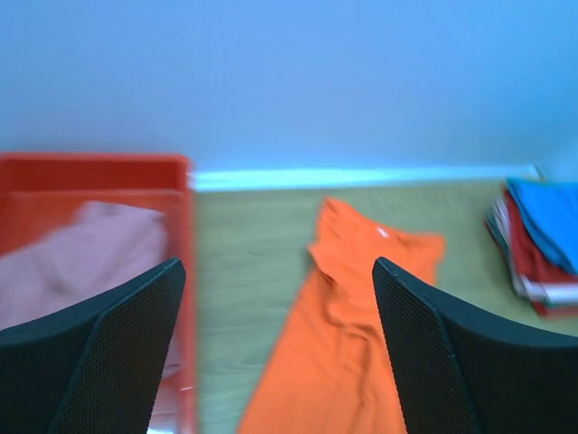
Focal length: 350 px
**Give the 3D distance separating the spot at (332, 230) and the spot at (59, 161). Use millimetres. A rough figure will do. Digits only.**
455

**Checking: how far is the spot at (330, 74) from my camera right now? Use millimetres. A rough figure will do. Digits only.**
539

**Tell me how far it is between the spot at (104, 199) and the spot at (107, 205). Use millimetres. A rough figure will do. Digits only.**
106

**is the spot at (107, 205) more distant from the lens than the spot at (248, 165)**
No

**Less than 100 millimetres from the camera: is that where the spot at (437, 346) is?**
Yes

